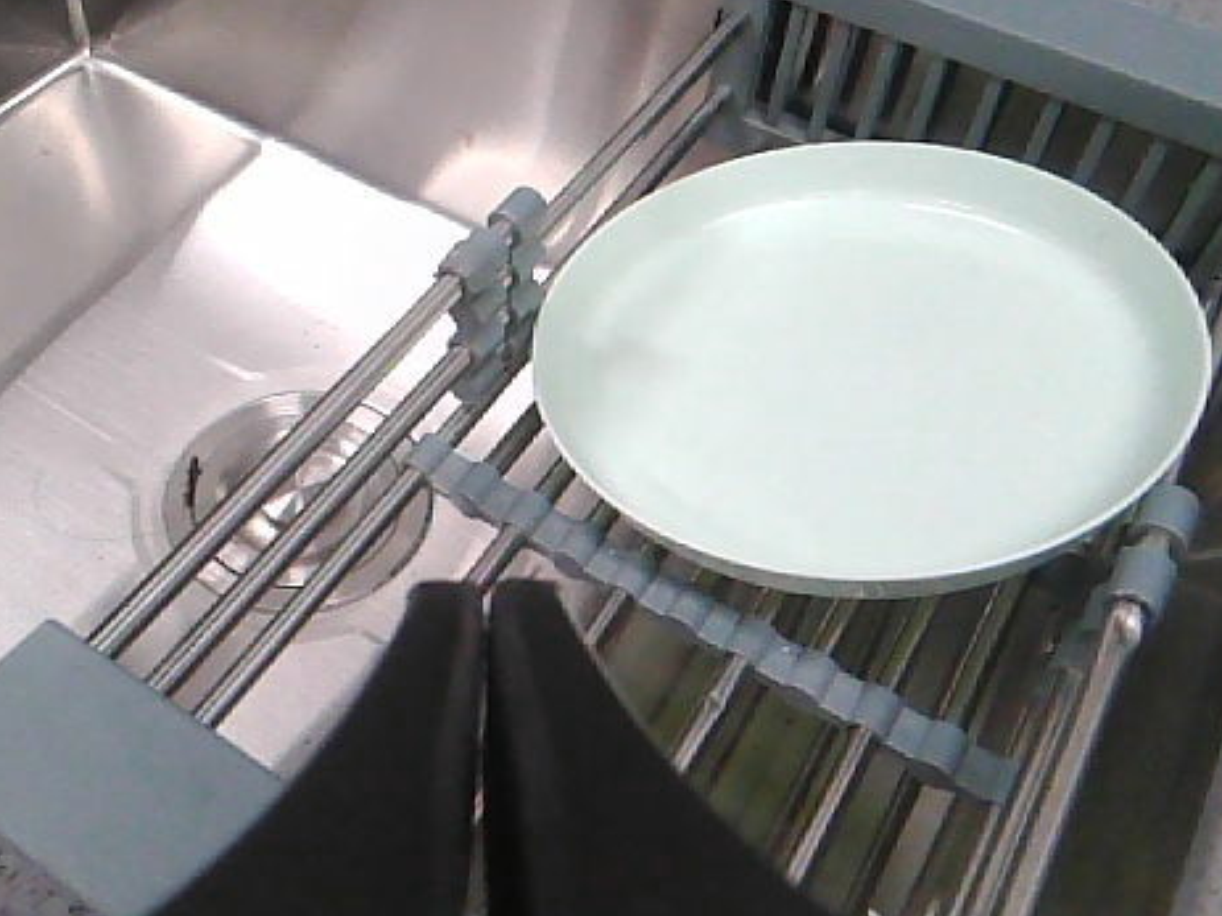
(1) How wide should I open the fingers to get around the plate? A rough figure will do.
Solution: 7in
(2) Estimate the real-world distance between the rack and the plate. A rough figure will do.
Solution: 4in
